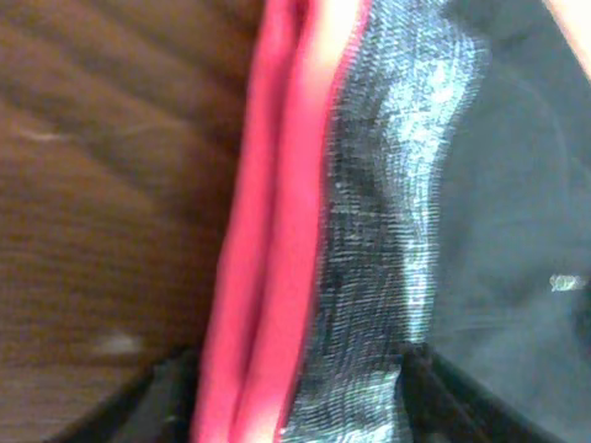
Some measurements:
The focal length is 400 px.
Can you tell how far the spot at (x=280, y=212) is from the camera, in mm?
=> roughly 81mm
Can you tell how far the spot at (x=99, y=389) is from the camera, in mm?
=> roughly 87mm
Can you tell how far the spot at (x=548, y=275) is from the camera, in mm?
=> roughly 186mm
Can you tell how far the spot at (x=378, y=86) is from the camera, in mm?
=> roughly 108mm
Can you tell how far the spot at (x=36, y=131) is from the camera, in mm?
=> roughly 73mm
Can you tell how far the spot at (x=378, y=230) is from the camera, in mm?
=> roughly 111mm
